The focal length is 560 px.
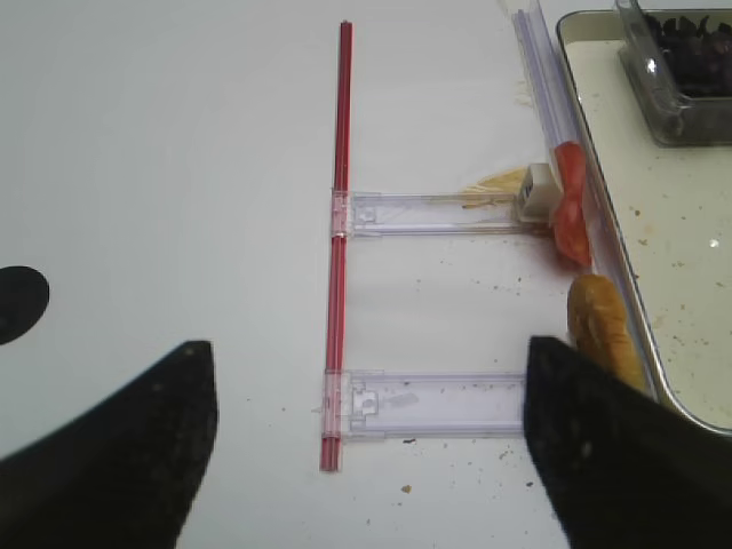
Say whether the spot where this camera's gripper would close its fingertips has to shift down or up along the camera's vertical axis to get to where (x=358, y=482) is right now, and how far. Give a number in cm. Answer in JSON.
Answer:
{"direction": "down", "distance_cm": 9.3}

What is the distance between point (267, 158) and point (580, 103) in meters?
0.239

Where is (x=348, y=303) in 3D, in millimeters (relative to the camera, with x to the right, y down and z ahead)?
(-12, 34, 345)

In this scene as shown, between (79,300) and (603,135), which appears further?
(603,135)

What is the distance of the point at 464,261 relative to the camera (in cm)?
36.0

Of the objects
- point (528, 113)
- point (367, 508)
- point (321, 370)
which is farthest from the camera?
point (528, 113)

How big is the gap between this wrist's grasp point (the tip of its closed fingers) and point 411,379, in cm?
20.6

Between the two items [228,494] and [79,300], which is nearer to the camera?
[228,494]

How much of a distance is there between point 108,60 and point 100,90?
0.035 meters

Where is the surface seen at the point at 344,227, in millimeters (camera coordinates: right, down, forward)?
(-15, -14, 371)

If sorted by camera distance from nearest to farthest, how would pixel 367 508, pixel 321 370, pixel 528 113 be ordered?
pixel 367 508 → pixel 321 370 → pixel 528 113

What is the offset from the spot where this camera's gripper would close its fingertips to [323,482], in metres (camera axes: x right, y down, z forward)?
(-0.024, 0.093, 0.171)

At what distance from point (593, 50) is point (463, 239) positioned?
222 mm

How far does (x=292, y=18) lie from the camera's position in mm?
484

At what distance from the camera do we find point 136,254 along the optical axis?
36.1cm

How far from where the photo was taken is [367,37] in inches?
18.63

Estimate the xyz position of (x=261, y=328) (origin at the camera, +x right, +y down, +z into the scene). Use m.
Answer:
(-0.063, 0.048, 0.334)

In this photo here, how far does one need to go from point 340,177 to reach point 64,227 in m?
0.185

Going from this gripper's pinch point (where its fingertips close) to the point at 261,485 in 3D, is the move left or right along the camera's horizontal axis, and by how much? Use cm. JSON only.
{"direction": "left", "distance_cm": 5.6}

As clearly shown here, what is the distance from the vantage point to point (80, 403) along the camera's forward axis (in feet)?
1.023

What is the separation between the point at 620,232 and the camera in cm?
35.6

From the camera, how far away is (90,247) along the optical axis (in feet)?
1.192

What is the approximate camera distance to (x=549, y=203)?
0.349 metres

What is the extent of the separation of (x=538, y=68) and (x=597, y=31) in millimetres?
62

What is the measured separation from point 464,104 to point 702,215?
18.2 cm

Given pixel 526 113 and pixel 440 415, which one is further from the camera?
pixel 526 113

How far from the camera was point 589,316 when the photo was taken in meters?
0.276
